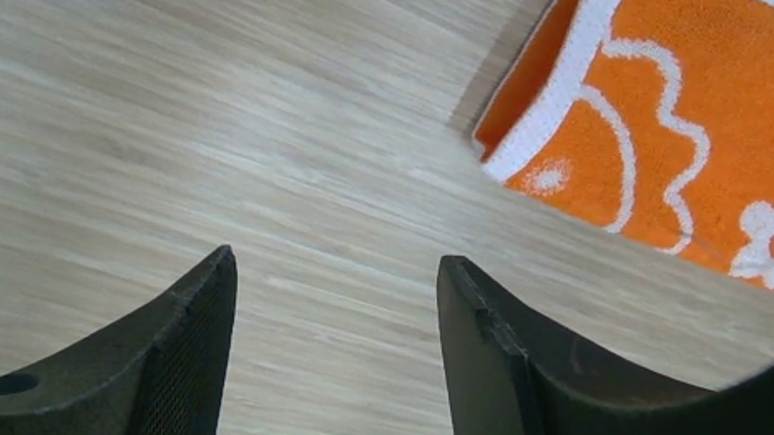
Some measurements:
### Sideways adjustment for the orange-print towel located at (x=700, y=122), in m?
Something like 0.143 metres to the right.

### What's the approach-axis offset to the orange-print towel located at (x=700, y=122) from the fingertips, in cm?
10.4 centimetres ahead.

